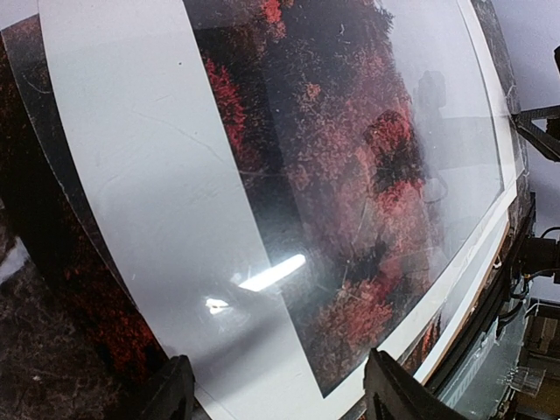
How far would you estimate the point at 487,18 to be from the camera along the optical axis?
0.320 meters

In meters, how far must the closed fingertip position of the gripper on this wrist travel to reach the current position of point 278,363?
0.027

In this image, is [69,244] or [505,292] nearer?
[69,244]

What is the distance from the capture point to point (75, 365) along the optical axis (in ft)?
0.249

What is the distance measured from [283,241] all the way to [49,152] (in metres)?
0.089

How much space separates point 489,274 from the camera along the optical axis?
11.25 inches

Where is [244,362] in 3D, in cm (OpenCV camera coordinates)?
(-1.1, 6.0, 10.9)

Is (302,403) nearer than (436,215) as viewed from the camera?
Yes

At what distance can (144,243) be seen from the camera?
88mm

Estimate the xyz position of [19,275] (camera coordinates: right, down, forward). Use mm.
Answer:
(-77, 19, 67)

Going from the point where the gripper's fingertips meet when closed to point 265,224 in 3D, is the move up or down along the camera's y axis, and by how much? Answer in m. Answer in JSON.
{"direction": "up", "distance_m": 0.049}

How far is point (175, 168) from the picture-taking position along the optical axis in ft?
0.302

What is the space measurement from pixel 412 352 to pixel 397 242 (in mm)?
86

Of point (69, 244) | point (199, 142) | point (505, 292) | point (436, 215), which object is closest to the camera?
point (69, 244)

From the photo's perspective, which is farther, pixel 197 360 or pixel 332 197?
pixel 332 197

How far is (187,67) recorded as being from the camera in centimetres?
9.2

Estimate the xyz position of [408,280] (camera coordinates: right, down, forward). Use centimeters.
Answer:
(8.3, 4.2, 16.7)

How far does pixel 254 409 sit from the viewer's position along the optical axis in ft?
0.366

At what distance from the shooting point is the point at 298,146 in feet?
0.387

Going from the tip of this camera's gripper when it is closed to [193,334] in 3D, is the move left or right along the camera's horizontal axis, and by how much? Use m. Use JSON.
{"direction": "left", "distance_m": 0.030}

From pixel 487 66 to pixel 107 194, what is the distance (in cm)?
40.1

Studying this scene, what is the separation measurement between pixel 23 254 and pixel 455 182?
0.256 m

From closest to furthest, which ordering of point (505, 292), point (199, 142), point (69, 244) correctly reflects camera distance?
point (69, 244), point (199, 142), point (505, 292)

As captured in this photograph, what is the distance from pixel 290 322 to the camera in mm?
120

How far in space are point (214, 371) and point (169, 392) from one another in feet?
0.114

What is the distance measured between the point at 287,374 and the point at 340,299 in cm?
4.3

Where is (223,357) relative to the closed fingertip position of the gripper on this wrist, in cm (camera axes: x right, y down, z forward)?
(-2.1, 0.1, 1.1)
